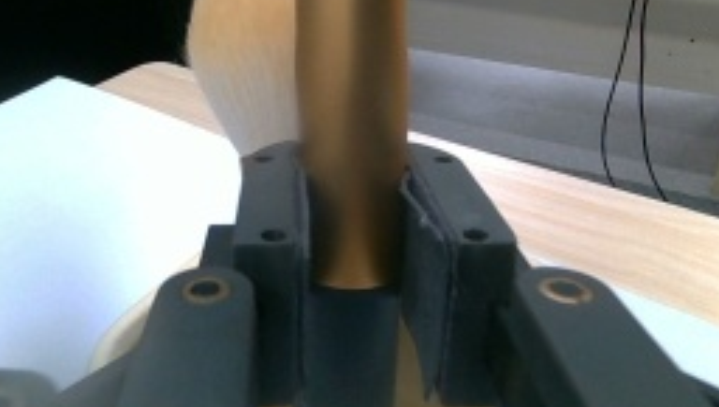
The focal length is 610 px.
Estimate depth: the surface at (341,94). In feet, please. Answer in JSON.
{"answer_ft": 0.3}

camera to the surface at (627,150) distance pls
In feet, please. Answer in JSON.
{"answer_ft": 4.6}

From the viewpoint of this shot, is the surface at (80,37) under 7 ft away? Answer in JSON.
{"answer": true}

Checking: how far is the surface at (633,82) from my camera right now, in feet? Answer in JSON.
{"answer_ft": 4.3}

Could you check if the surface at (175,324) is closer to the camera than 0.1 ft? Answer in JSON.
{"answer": false}

